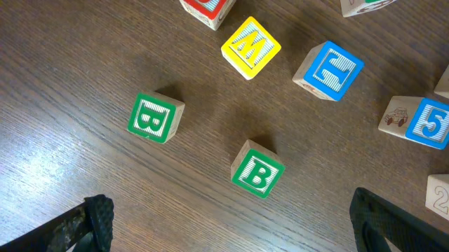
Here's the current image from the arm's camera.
- the blue block at (428, 131) alignment move from the gripper's centerline (mm; count left and up as positive): (-142, 0)
- the pale block at (437, 197) L/R of the fingertips: right
- forward reach from the jaw tips to the blue block at (428, 131) (mm): 68
- fingertip plane to the pale block at (437, 197) (mm): 71
